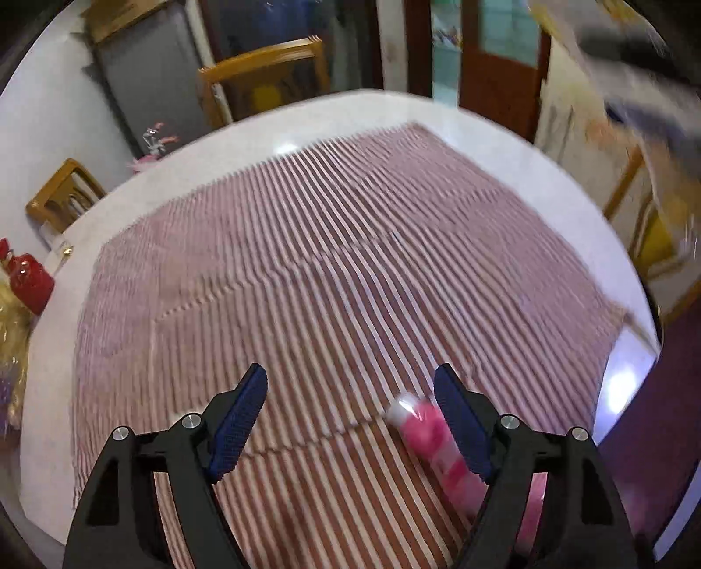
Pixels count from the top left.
Find the distance between pixel (535, 144) and the camera.
[a] 253.4 cm
[b] 177.3 cm
[c] 124.0 cm
c
Compare the depth of pixel (386, 80) and pixel (575, 342). Which is farther?
[a] pixel (575, 342)
[b] pixel (386, 80)
b
Could you estimate how far pixel (397, 77) is from the camera?
[a] 428.7 cm
[b] 205.8 cm
[c] 47.4 cm
[d] 98.8 cm
b
